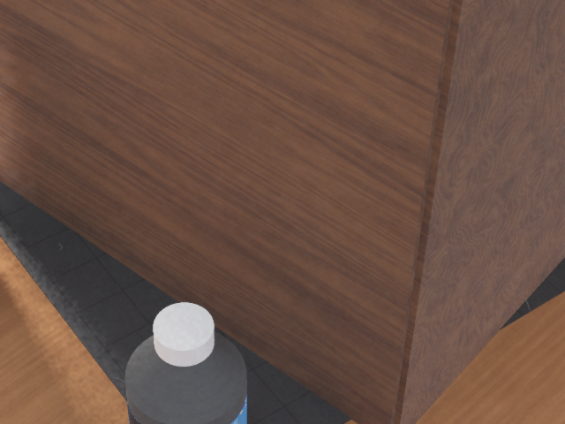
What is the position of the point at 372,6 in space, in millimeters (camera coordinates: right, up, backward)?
(39, 88, -601)

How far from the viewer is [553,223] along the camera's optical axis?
84.5cm

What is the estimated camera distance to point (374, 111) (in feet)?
2.10

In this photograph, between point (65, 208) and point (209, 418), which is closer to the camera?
point (209, 418)

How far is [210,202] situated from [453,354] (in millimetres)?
166

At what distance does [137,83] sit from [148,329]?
0.568 feet

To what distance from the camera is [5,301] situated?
87.3 centimetres

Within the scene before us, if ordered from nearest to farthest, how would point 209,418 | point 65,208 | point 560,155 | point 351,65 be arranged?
point 351,65
point 209,418
point 560,155
point 65,208

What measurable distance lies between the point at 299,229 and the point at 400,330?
0.245 feet

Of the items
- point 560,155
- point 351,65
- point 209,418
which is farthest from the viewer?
point 560,155

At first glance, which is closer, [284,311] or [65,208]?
[284,311]

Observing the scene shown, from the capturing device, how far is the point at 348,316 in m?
0.76

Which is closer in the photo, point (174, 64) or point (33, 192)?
point (174, 64)

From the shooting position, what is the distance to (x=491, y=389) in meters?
0.83

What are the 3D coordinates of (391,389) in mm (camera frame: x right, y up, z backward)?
(60, -98, -772)

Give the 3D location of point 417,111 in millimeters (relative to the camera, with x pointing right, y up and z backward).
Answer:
(60, 44, -622)

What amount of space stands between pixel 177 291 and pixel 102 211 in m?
0.07

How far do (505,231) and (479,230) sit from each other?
1.66 inches

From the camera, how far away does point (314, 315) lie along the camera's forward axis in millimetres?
779

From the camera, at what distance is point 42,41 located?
798 mm

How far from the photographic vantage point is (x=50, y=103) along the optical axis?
32.84 inches

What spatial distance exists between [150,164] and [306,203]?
0.12m

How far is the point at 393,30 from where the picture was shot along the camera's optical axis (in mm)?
602
